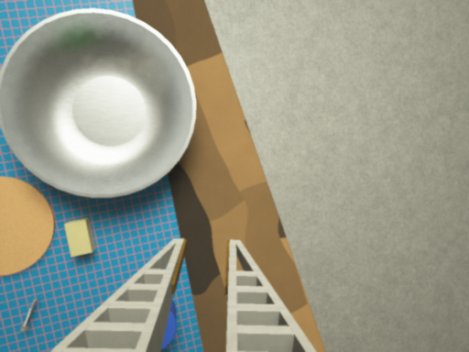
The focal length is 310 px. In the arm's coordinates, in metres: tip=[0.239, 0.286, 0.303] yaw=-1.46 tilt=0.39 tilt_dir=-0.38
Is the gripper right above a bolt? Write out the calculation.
Bolt: pixel (26, 325)
Spot straight below the gripper: (184, 195)
Error right in the picture ≈ -0.158 m
Error up in the picture ≈ -0.133 m
Picture right, in the arm's axes = (cos(yaw), sin(yaw)) = (cos(-1.46), sin(-1.46)) = (0.111, -0.994)
Picture up, in the arm's axes = (-sin(yaw), cos(yaw)) = (0.994, 0.111)
Move = error right × picture right + error up × picture up = -0.158 × (0.111, -0.994) + (-0.133) × (0.994, 0.111) = (-0.150, 0.142) m
New position = tip + move = (0.239, 0.286) + (-0.150, 0.142) = (0.089, 0.428) m
Length of the move = √((-0.150)² + 0.142²) = 0.207 m
Lined up (within 0.02 m)? 0.207 ≥ 0.02, so no
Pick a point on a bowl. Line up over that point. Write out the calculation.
Bowl: pixel (96, 103)
Spot straight below the gripper: (184, 195)
Error right in the picture ≈ -0.094 m
Error up in the picture ≈ 0.097 m
Picture right, in the arm's axes = (cos(yaw), sin(yaw)) = (cos(-1.46), sin(-1.46)) = (0.111, -0.994)
Picture up, in the arm's axes = (-sin(yaw), cos(yaw)) = (0.994, 0.111)
Move = error right × picture right + error up × picture up = -0.094 × (0.111, -0.994) + 0.097 × (0.994, 0.111) = (0.086, 0.104) m
New position = tip + move = (0.239, 0.286) + (0.086, 0.104) = (0.325, 0.390) m
Length of the move = √(0.086² + 0.104²) = 0.135 m
Lined up before moving (within 0.02 m)? 0.135 ≥ 0.02, so no
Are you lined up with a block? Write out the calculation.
Block: pixel (80, 236)
Spot straight below the gripper: (184, 195)
Error right in the picture ≈ -0.105 m
Error up in the picture ≈ -0.041 m
Picture right, in the arm's axes = (cos(yaw), sin(yaw)) = (cos(-1.46), sin(-1.46)) = (0.111, -0.994)
Picture up, in the arm's axes = (-sin(yaw), cos(yaw)) = (0.994, 0.111)
Move = error right × picture right + error up × picture up = -0.105 × (0.111, -0.994) + (-0.041) × (0.994, 0.111) = (-0.052, 0.100) m
New position = tip + move = (0.239, 0.286) + (-0.052, 0.100) = (0.187, 0.386) m
Length of the move = √((-0.052)² + 0.100²) = 0.113 m
Lined up (within 0.02 m)? 0.113 ≥ 0.02, so no
